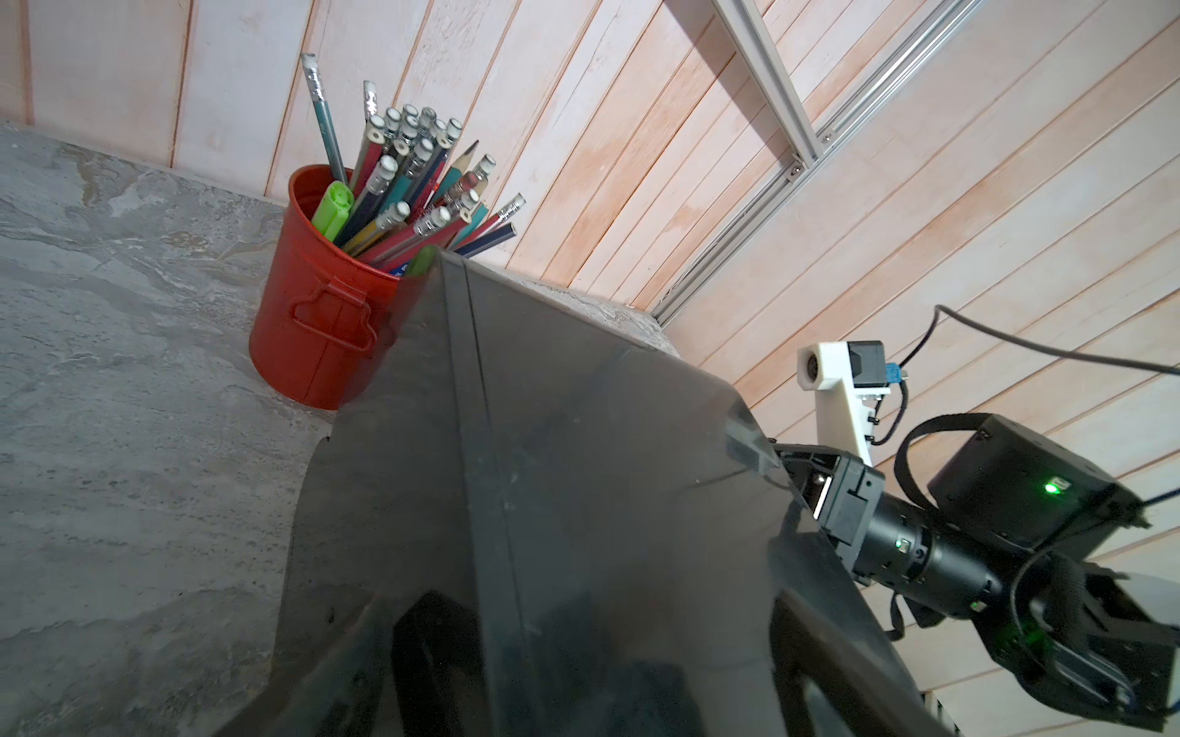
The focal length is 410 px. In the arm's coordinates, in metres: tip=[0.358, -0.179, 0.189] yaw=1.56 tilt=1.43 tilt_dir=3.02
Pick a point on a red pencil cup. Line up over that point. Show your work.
Red pencil cup: pixel (334, 308)
Spot straight below the gripper: below the image
Offset right in the image ≈ -0.103 m
Offset up in the image ≈ 0.157 m
Image right, in the arm's axes = (cos(yaw), sin(yaw)) = (cos(1.56), sin(1.56)) = (0.011, 1.000)
Image up, in the arm's axes = (-sin(yaw), cos(yaw)) = (-1.000, 0.011)
Move = offset right * image right + offset up * image up = -0.103 * (0.011, 1.000) + 0.157 * (-1.000, 0.011) = (-0.158, -0.101) m
New position = tip + move = (0.358, -0.179) + (-0.158, -0.101) = (0.200, -0.280) m
Length of the move = sqrt((-0.158)^2 + (-0.101)^2) = 0.188 m
Lined up before the move (within 0.02 m)? 0.188 >= 0.02, so no
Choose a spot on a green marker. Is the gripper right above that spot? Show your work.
Green marker: pixel (329, 218)
Spot straight below the gripper: below the image
Offset right in the image ≈ -0.118 m
Offset up in the image ≈ 0.158 m
Image right, in the arm's axes = (cos(yaw), sin(yaw)) = (cos(1.56), sin(1.56)) = (0.011, 1.000)
Image up, in the arm's axes = (-sin(yaw), cos(yaw)) = (-1.000, 0.011)
Move = offset right * image right + offset up * image up = -0.118 * (0.011, 1.000) + 0.158 * (-1.000, 0.011) = (-0.159, -0.116) m
New position = tip + move = (0.358, -0.179) + (-0.159, -0.116) = (0.199, -0.295) m
Length of the move = sqrt((-0.159)^2 + (-0.116)^2) = 0.197 m
Lined up (within 0.02 m)? 0.197 >= 0.02, so no
